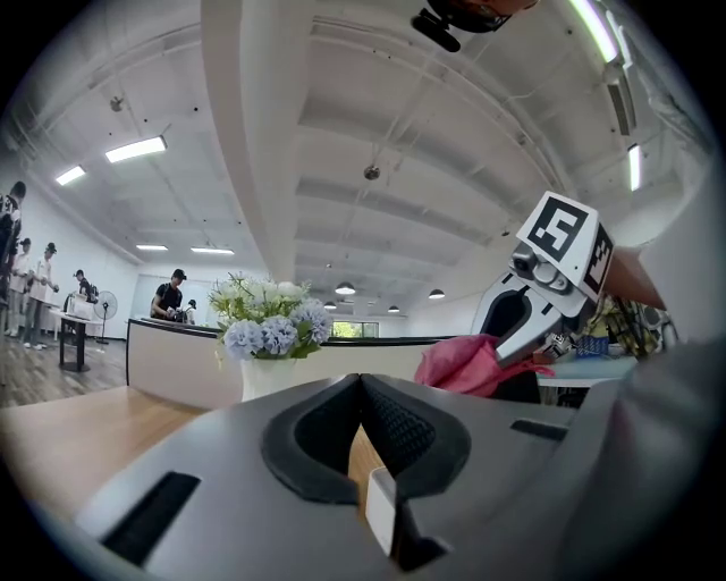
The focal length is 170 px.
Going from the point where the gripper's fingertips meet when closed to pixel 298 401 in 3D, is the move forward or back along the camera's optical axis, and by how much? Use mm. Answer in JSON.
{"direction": "back", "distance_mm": 41}

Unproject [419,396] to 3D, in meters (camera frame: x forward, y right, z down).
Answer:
(0.074, 0.030, 0.051)

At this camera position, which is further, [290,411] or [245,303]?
[245,303]

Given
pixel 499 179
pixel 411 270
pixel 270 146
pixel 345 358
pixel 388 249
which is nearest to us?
pixel 345 358

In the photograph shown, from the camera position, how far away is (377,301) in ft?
21.264

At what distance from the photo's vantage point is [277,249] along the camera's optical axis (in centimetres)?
258.2

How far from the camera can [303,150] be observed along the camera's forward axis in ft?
6.876

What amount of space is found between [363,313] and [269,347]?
20.316ft

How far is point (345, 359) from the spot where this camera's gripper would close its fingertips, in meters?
0.480

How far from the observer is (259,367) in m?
0.179

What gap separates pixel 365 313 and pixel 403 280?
1.858 meters

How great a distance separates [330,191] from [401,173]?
1.342 m

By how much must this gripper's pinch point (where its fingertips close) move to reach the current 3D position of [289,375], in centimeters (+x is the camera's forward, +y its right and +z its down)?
(9.9, -10.0, 5.8)

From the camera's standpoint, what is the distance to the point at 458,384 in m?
0.152

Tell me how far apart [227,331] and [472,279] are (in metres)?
5.971

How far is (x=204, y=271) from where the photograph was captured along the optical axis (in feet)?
12.785

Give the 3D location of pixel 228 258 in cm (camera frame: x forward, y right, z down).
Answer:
(405.9, -359.4, -95.1)

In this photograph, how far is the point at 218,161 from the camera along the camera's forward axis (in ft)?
5.980

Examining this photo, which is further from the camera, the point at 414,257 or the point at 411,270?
the point at 411,270

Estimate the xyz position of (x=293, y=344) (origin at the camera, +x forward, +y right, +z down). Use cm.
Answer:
(18.3, -7.4, 5.9)

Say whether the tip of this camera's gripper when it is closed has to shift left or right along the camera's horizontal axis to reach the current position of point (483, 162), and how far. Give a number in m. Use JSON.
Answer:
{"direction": "right", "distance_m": 2.063}

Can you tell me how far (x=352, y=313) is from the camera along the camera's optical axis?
6.253 metres

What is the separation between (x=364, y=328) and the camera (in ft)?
20.158

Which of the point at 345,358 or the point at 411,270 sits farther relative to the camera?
the point at 411,270

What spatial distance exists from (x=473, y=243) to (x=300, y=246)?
15.995 feet

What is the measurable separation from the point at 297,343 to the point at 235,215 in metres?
4.111

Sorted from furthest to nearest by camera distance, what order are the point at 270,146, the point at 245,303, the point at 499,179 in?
1. the point at 499,179
2. the point at 270,146
3. the point at 245,303
